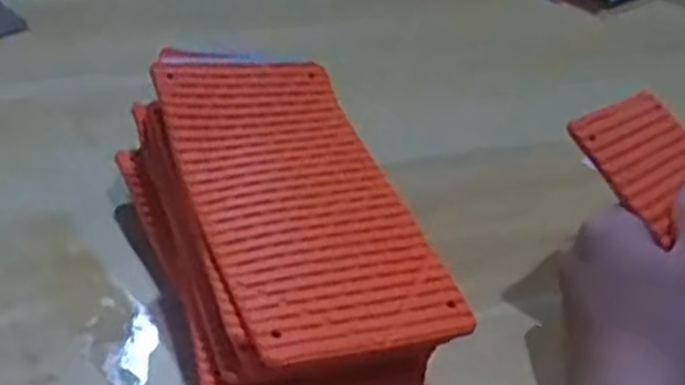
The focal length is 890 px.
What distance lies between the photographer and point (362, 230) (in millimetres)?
410

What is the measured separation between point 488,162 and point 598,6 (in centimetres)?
37.3

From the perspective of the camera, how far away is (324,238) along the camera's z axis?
1.312 ft

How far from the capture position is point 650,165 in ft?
1.496

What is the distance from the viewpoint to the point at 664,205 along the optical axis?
436mm

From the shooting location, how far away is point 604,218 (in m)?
0.435

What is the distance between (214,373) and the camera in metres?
0.368

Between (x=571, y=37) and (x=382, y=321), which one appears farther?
(x=571, y=37)

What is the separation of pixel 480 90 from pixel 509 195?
25.9cm

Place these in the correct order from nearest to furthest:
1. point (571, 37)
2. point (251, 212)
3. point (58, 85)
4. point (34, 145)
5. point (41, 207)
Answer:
point (251, 212)
point (41, 207)
point (34, 145)
point (58, 85)
point (571, 37)

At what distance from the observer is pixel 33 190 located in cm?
50.8

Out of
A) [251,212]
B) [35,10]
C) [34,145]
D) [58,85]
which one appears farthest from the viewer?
[35,10]

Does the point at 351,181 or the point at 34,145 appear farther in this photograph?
the point at 34,145

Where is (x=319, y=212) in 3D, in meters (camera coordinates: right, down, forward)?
(-0.011, 0.010, 0.413)

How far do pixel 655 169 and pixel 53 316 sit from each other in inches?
12.15

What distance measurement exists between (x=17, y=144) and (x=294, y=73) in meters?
0.188

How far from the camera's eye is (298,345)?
350 mm

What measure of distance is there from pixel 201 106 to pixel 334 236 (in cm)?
10.5

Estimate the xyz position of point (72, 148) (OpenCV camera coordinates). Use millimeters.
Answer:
(-168, -27, 544)

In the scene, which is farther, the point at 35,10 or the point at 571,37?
the point at 571,37

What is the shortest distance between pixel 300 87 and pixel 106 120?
15.5 centimetres

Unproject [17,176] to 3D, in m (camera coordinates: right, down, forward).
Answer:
(-0.193, -0.010, 0.518)

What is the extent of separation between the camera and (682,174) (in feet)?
1.526
